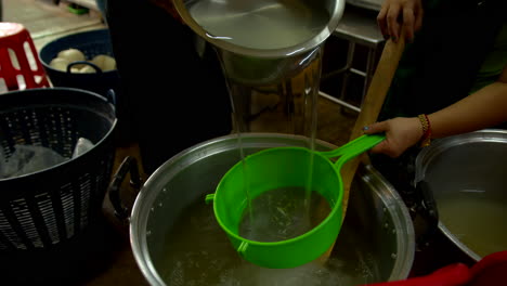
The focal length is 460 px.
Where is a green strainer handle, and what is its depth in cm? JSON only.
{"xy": [353, 148], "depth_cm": 83.3}
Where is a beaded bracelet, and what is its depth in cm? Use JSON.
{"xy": [425, 130], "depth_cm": 82.7}
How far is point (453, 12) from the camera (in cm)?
98.2
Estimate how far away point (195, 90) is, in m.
1.289
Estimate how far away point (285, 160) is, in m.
0.936
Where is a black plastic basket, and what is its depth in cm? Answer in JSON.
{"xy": [89, 51], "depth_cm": 183.8}
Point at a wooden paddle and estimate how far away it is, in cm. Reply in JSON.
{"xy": [371, 112], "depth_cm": 87.2}
